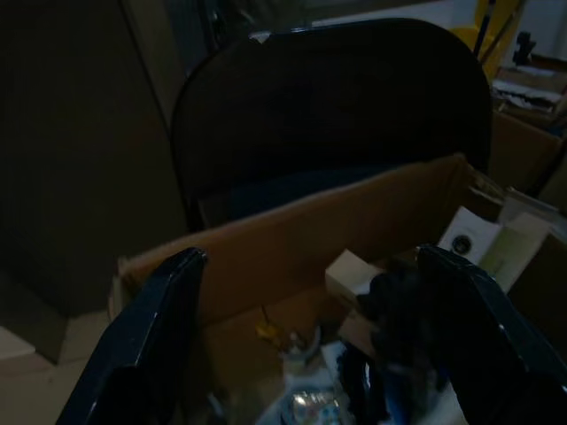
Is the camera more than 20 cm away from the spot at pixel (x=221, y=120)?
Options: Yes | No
Yes

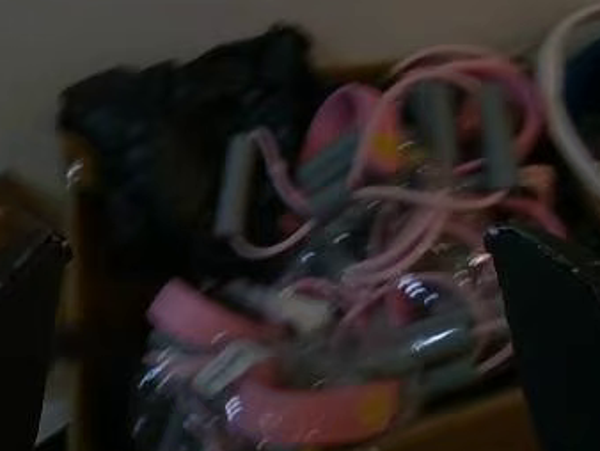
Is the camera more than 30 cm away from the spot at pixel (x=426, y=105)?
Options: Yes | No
Yes

